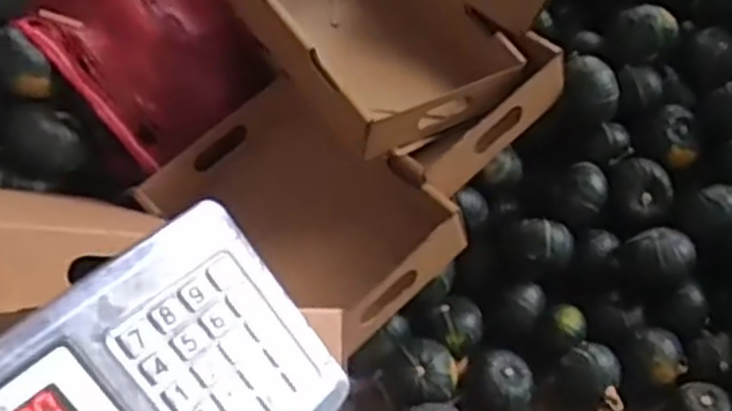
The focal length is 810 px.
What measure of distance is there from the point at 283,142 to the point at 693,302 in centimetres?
49.5

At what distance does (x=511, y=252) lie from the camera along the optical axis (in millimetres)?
904

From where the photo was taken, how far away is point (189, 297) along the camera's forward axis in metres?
0.493

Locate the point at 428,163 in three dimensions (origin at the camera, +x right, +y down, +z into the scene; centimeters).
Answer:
(6.7, -4.4, 86.9)

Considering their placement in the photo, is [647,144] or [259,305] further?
[647,144]

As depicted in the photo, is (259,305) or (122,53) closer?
(259,305)

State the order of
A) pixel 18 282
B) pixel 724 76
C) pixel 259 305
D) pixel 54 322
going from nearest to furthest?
pixel 54 322 → pixel 259 305 → pixel 18 282 → pixel 724 76

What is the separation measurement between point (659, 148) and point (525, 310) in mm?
254

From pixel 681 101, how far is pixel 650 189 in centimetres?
14.4

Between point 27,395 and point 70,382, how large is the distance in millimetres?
21

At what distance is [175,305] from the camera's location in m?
0.488

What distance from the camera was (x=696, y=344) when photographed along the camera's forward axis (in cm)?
84.6

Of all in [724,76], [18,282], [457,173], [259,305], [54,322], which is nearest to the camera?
[54,322]

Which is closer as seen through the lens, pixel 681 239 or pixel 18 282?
pixel 18 282

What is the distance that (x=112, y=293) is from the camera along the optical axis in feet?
1.541

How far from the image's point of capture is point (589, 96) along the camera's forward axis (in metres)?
0.913

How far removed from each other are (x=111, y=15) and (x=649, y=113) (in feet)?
2.043

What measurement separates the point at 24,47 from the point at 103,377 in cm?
58.1

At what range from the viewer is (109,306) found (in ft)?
1.531

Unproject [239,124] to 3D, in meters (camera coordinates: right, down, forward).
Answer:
(-0.142, -0.091, 0.960)

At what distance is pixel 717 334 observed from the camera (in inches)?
32.89

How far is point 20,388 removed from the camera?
1.436 feet

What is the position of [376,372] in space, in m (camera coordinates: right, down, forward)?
(0.013, 0.183, 0.887)
